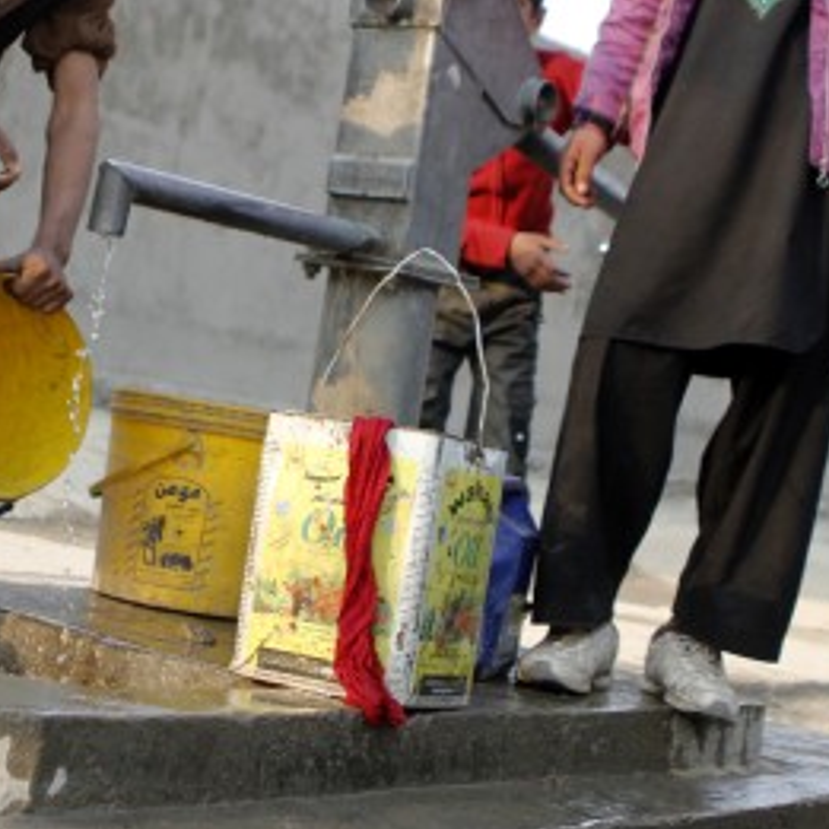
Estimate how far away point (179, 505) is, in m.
3.912
